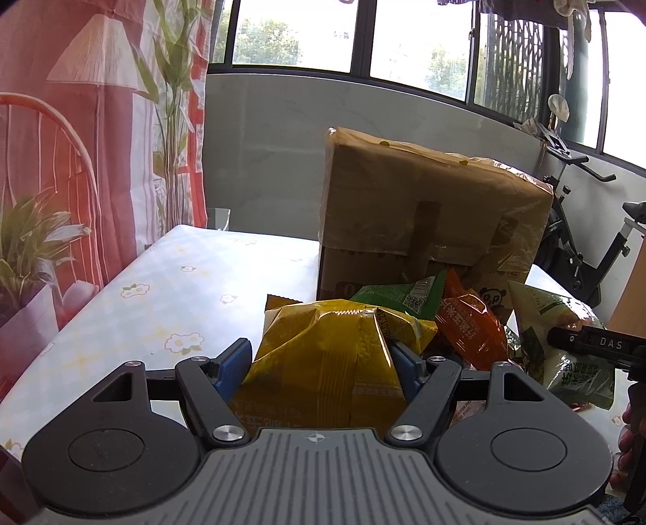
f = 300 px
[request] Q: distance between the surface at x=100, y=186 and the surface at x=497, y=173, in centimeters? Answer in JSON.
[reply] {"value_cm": 56.6}
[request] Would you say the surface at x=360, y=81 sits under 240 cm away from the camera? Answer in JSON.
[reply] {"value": true}
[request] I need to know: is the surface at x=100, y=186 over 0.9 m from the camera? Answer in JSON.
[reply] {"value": false}
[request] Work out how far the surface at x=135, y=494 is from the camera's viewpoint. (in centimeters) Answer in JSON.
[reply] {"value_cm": 3.6}
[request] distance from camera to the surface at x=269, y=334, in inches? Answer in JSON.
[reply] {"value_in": 5.5}
